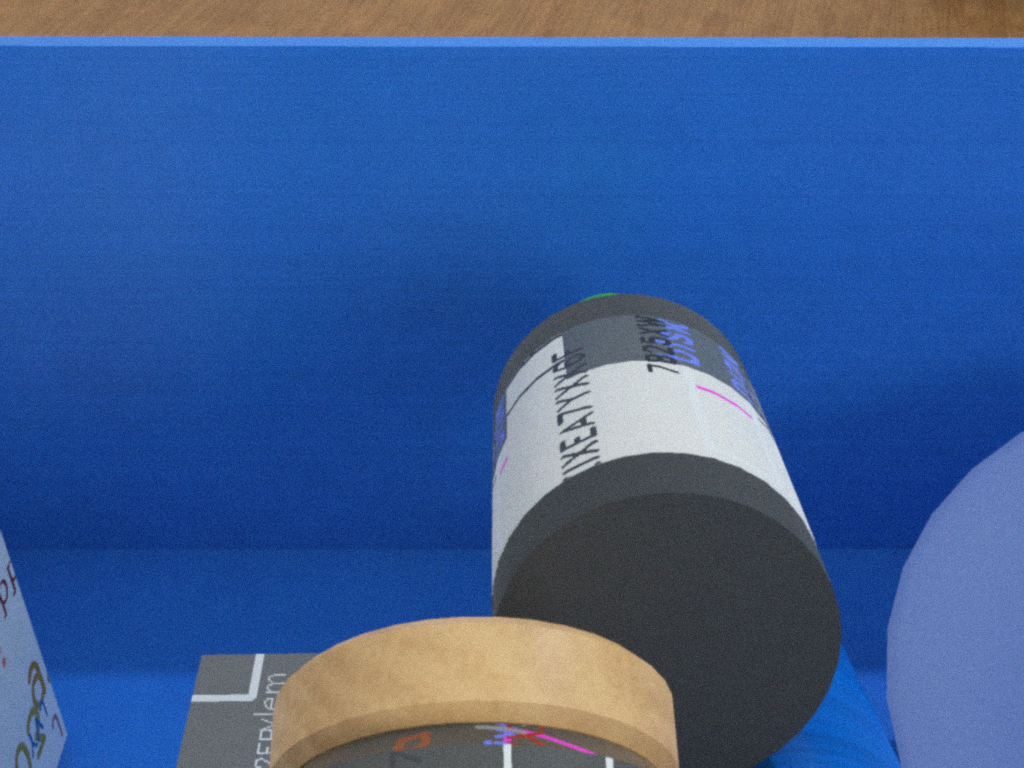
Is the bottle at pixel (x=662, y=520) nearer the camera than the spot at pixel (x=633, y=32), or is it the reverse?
Pretty sure it's the bottle at pixel (x=662, y=520).

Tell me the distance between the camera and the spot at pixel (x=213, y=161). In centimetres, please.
The spot at pixel (x=213, y=161) sits about 39.2 cm away.

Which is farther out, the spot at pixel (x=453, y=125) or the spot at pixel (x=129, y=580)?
The spot at pixel (x=129, y=580) sits farther back.

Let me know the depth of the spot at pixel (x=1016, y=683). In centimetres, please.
Its depth is about 32.6 cm.

